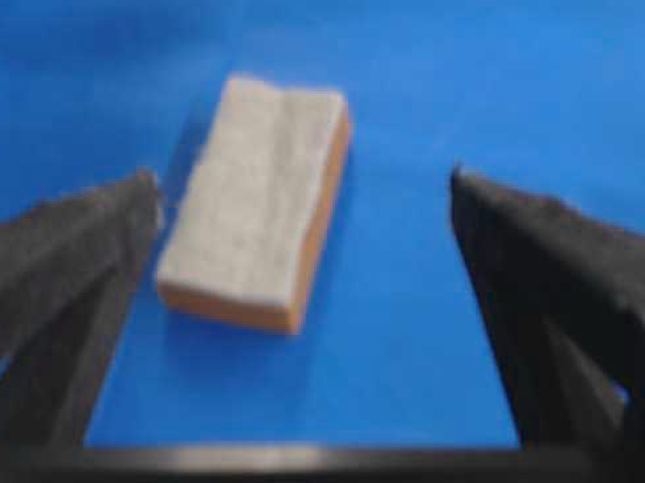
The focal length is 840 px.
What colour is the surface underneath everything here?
The surface is bright blue.
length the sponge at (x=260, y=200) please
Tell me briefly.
Somewhere around 9.6 centimetres.
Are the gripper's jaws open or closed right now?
They are open
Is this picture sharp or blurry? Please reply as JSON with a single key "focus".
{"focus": "blurry"}
